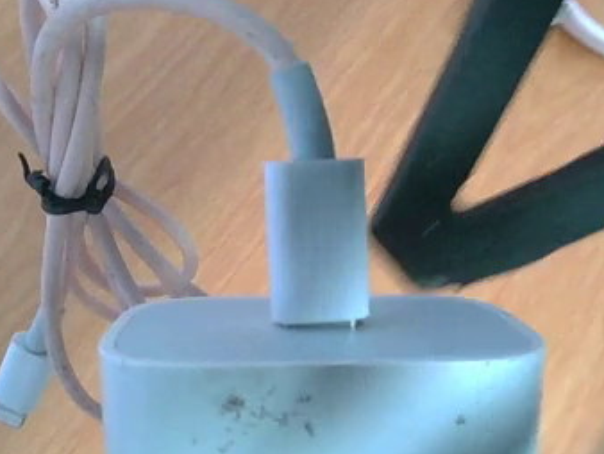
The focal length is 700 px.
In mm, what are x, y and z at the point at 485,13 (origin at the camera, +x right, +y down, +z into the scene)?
(27, -31, 103)

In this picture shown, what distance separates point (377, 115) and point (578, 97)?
10.8cm

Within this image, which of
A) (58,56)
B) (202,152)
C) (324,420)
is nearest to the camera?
(324,420)

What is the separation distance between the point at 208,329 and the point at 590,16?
15.29 inches

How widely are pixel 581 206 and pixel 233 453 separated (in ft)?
0.250

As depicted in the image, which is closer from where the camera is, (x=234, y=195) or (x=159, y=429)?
(x=159, y=429)

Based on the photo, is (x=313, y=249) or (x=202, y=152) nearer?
(x=313, y=249)

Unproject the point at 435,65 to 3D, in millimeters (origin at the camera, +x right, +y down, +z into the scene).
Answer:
(74, -90, 390)

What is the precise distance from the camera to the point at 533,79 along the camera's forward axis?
0.381m

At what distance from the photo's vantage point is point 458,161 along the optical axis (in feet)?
0.354

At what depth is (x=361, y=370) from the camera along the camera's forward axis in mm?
58

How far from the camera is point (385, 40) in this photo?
0.400 metres

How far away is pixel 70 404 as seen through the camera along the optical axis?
13.06 inches

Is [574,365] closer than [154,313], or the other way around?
[154,313]

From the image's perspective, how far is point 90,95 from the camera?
4.05 inches

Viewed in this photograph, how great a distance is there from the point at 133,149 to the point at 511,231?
0.305 meters

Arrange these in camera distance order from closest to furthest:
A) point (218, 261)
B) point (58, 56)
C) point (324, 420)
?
point (324, 420) → point (58, 56) → point (218, 261)

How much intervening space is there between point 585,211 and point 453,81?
0.030m

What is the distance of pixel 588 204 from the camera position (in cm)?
11.1

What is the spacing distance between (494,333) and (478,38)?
5.4 cm

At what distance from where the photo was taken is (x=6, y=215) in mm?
376

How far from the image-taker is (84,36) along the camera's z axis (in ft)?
0.327

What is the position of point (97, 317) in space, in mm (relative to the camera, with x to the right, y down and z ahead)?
(-102, 45, 348)
